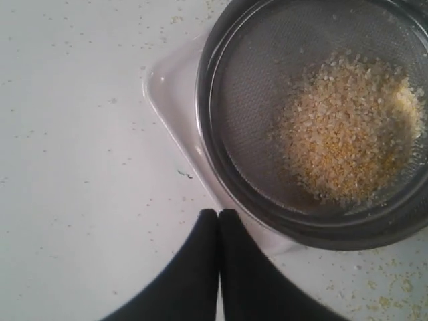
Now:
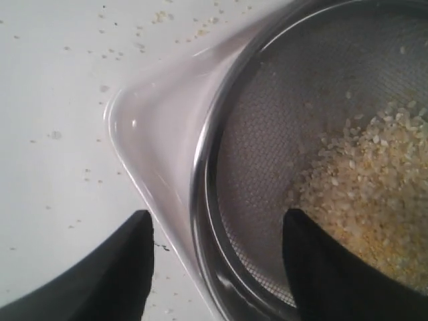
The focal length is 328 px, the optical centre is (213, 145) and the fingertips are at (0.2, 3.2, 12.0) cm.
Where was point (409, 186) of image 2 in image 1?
[351, 102]
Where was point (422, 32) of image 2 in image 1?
[348, 3]
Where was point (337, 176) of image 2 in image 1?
[301, 105]
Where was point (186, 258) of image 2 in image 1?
[206, 181]
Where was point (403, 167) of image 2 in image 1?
[346, 92]
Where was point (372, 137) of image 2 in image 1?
[323, 77]
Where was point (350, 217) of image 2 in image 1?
[313, 131]
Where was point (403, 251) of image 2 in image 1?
[354, 149]
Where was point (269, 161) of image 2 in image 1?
[254, 104]
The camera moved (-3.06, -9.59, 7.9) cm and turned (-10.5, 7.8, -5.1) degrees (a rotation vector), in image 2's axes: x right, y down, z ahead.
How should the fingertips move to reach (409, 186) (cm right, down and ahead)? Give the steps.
Match in image 1: (351, 102)
Lens distortion: small
Corrected for the turn = (351, 102) rotated by (10.5, -7.8, 5.1) degrees = (311, 53)
Disparity in y = 53 - 186 = -133 px
Pixels from centre = 53 - 145 = -92 px
Depth = (focal length * move down - pixels from centre * move ahead) / disparity = (328 * (-9.59) - (-92) * 7.9) / (-133) = (-3145.52 - (-726.8)) / (-133) = -2418.72 / (-133) = 18.2 cm
Right of the camera ~ 10.7 cm
Down from the camera ~ 2.2 cm
Offset = (right, down, depth) - fingertips = (10.7, 2.2, 18.2) - (0.2, 3.2, 12.0) = (10.5, -1.0, 6.2) cm
Would closing now pinch that exact spot? no
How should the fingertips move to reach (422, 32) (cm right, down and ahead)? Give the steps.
Match in image 1: (348, 3)
Lens distortion: small
Corrected for the turn = (348, 3) rotated by (10.5, -7.8, 5.1) degrees = (324, -54)
Disparity in x = 324 - 422 = -98 px
Pixels from centre = 324 - 213 = 111 px
Depth = (focal length * move right - pixels from centre * move ahead) / disparity = (328 * (-3.06) - 111 * 7.9) / (-98) = (-1003.68 - 876.9) / (-98) = -1880.58 / (-98) = 19.2 cm
Right of the camera = (x - centre x) * depth / focal length = (422 - 213) * 19.2 / 328 = 12.2 cm
Down from the camera = (y - centre y) * depth / focal length = (32 - 145) * 19.2 / 328 = -6.6 cm
Offset = (right, down, depth) - fingertips = (12.2, -6.6, 19.2) - (0.2, 3.2, 12.0) = (12.0, -9.8, 7.2) cm
Would closing now pinch that exact spot? no
